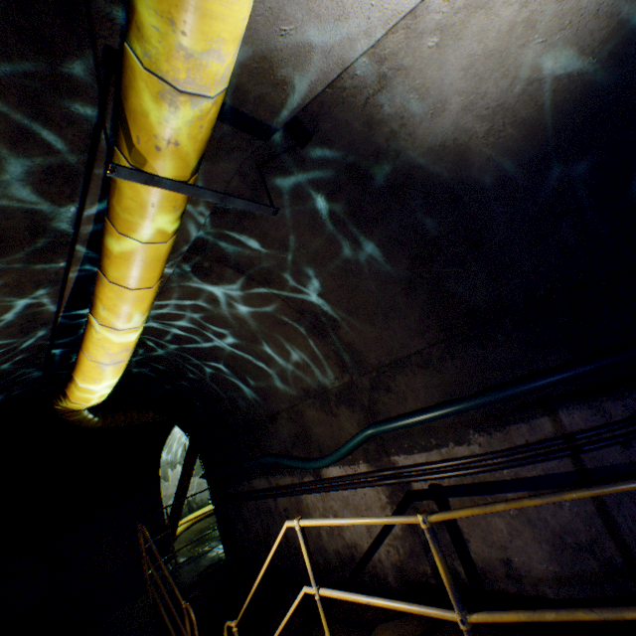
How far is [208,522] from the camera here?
14414 mm

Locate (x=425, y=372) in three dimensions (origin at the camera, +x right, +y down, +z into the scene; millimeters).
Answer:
(1097, 551, 3236)

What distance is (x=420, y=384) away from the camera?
329 cm

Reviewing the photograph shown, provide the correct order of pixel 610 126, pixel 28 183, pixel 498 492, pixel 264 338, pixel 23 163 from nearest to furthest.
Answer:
pixel 23 163, pixel 28 183, pixel 610 126, pixel 498 492, pixel 264 338

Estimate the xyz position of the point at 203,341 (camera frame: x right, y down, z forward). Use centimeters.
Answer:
(-168, 34, 467)

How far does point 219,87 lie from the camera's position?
1.45 m

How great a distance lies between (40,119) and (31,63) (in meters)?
0.29

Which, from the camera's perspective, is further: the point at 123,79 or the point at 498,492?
the point at 498,492

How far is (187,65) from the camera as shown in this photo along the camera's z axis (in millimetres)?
1276

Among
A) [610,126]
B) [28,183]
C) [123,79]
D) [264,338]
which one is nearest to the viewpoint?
[123,79]

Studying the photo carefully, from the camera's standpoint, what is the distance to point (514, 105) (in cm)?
227

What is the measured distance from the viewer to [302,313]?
3.76m

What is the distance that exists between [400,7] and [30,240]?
2820 mm

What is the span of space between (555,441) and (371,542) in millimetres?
2523

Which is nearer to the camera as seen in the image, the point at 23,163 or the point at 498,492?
the point at 23,163

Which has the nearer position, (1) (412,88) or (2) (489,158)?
(1) (412,88)

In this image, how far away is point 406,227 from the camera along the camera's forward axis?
9.22ft

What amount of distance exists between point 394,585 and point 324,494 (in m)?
1.27

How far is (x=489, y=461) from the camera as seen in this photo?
2.90m

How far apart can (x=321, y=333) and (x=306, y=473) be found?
227cm

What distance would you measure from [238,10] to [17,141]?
1.39 metres

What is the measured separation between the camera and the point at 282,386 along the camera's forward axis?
466 cm

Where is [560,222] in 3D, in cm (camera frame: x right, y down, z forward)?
(202, -80, 265)
